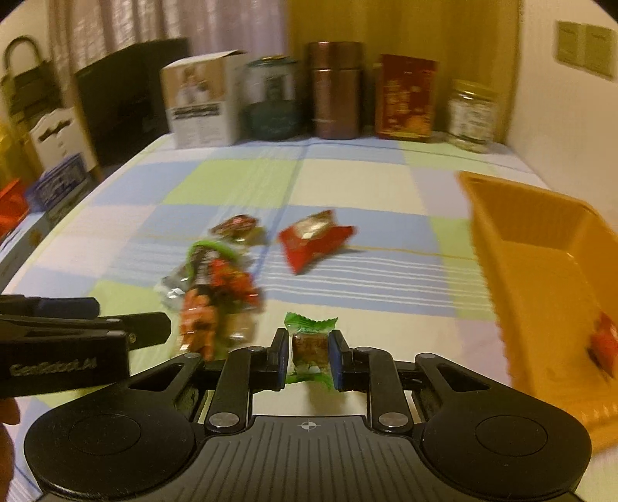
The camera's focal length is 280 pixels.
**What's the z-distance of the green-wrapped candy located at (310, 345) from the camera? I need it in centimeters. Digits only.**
13.4

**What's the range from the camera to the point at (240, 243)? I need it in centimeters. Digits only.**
28.4

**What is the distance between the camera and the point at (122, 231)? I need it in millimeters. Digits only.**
319

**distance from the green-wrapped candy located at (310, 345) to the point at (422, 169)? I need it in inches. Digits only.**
14.9

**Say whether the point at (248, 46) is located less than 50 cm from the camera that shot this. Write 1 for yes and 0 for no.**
0

